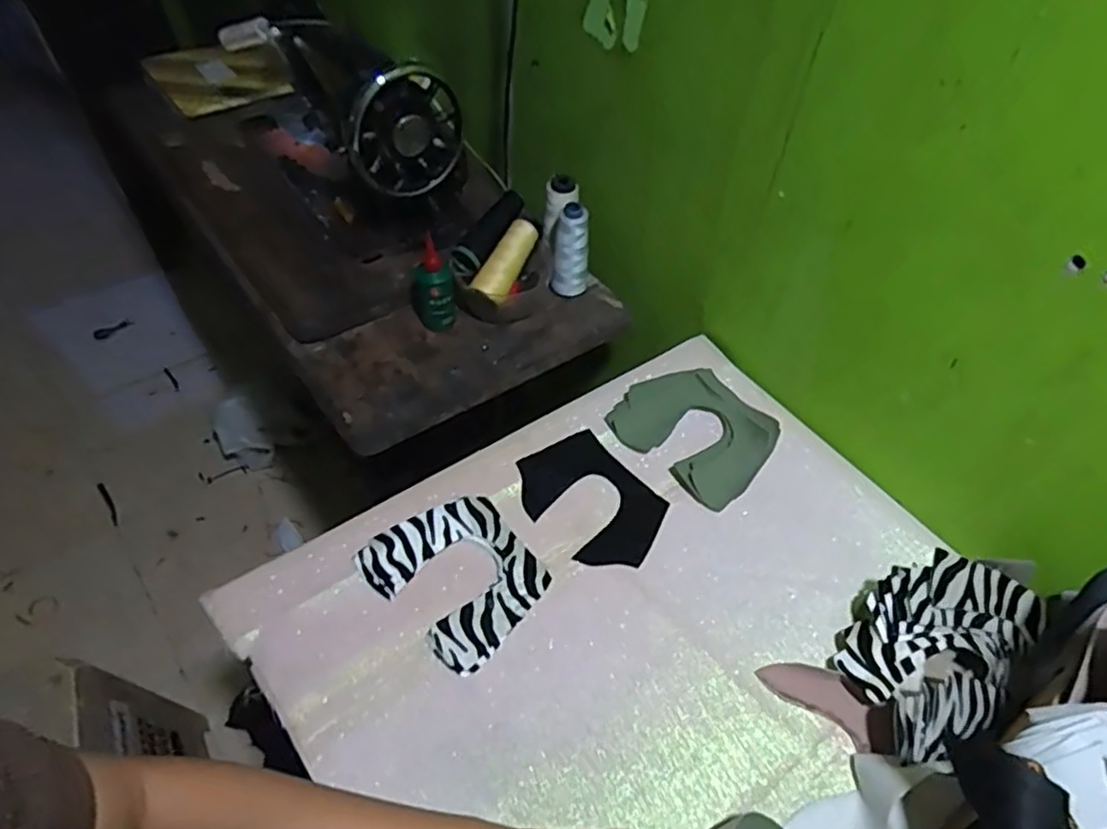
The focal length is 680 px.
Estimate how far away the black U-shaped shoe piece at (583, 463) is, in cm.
70.2
